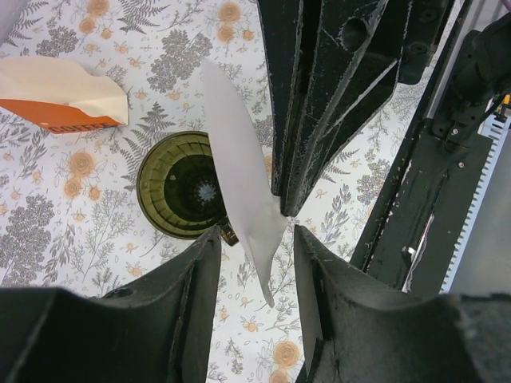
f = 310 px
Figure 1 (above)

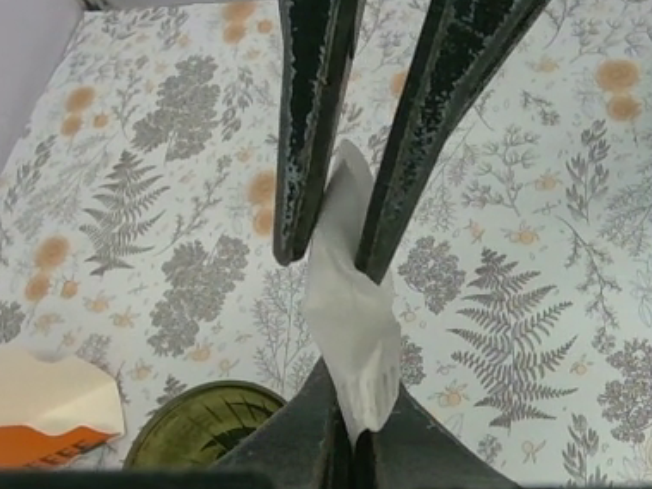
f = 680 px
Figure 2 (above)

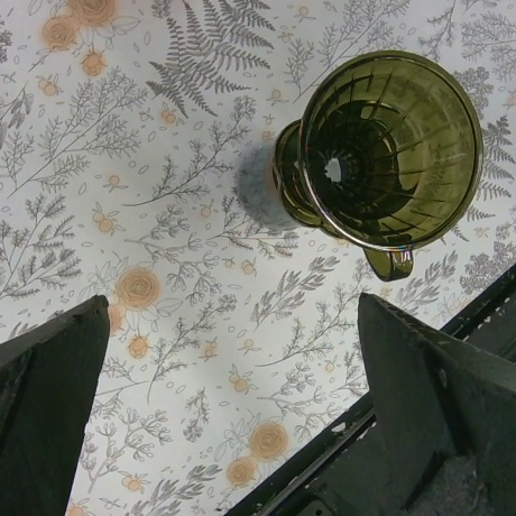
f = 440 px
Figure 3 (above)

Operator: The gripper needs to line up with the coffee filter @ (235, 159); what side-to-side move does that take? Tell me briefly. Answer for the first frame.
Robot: Around 0.9 centimetres to the left.
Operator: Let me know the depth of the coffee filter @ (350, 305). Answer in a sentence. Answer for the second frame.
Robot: The depth is 10.9 centimetres.
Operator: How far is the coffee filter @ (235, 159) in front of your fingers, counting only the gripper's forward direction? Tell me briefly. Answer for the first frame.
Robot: Close to 1.9 centimetres.
